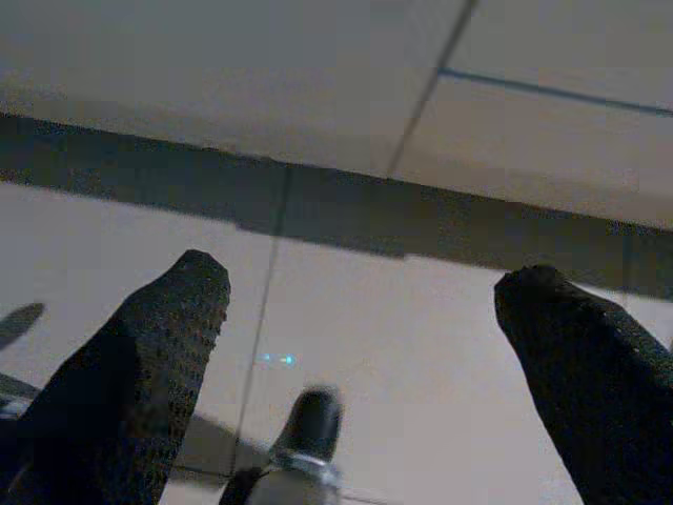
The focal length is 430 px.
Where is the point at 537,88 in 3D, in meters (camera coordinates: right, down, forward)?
(0.174, -0.135, 0.360)

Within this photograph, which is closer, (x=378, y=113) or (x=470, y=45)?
(x=470, y=45)

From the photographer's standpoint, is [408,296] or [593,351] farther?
[408,296]

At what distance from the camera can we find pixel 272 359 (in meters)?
0.627

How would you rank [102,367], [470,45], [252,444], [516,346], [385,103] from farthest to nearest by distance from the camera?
[252,444] → [385,103] → [470,45] → [516,346] → [102,367]

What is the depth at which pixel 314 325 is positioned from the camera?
636mm

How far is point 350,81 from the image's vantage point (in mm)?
391

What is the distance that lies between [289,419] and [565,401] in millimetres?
453

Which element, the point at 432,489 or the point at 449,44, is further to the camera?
the point at 432,489

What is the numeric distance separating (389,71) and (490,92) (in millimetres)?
93

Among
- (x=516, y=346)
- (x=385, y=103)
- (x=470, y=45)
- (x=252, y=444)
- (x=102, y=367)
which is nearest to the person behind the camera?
(x=102, y=367)

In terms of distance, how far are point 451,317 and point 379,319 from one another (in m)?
0.112

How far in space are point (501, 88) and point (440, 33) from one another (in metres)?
0.089

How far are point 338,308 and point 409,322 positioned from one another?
0.364 ft

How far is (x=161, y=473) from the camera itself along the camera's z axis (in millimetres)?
69

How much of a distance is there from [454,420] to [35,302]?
64.7 centimetres

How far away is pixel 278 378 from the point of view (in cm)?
62.3

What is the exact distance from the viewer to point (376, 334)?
639mm

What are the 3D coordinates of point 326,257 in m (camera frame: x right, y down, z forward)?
(-0.012, 0.016, 0.652)

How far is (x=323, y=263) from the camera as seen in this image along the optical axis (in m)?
0.650

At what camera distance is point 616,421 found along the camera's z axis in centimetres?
6.4

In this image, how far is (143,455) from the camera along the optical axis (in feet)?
0.205

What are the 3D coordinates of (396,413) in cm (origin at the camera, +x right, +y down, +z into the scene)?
(9.2, 24.7, 62.4)
